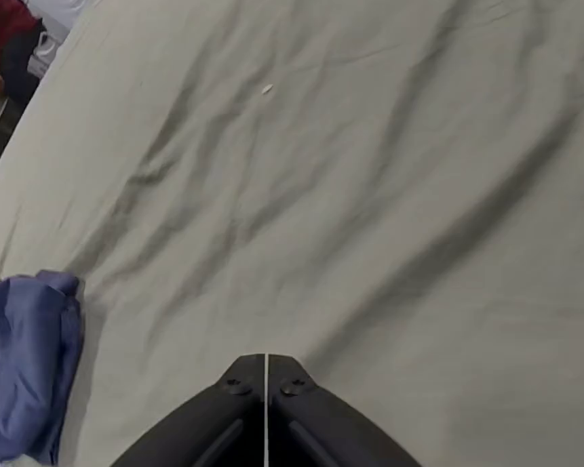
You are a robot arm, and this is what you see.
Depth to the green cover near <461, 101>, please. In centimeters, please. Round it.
Around 19 cm.
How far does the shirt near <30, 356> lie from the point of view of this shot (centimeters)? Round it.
26 cm.
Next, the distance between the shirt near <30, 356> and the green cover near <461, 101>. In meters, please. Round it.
Roughly 0.36 m in a straight line.
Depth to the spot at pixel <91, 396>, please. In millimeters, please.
258 mm.
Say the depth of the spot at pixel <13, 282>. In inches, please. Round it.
Depth: 13 in.
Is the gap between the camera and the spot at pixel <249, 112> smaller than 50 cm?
Yes.
